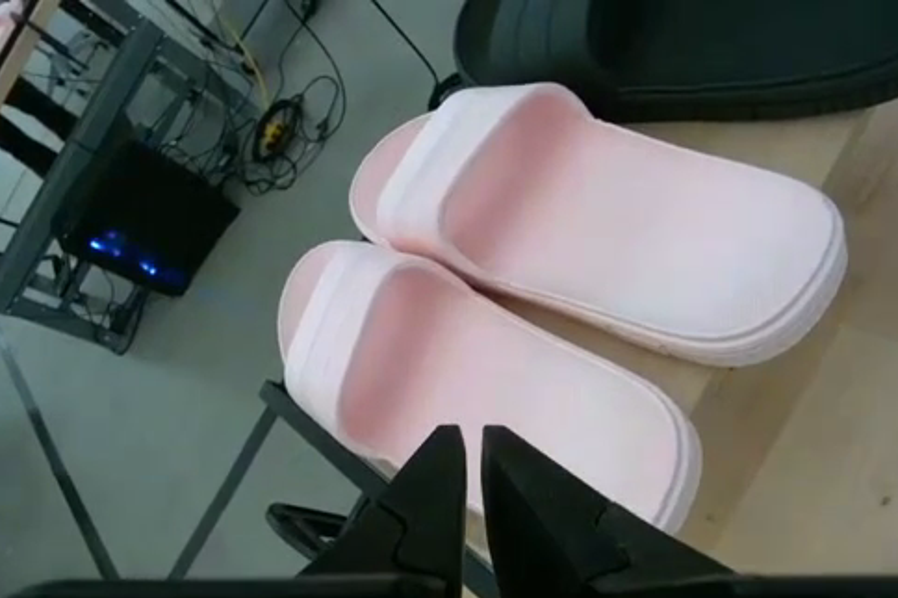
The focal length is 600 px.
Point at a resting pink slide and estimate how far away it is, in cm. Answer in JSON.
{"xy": [668, 242], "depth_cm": 23.7}
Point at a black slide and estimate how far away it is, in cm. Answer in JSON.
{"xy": [659, 58], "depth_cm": 27.1}
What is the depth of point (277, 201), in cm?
225.4
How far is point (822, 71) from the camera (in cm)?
23.1
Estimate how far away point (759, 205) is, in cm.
22.0
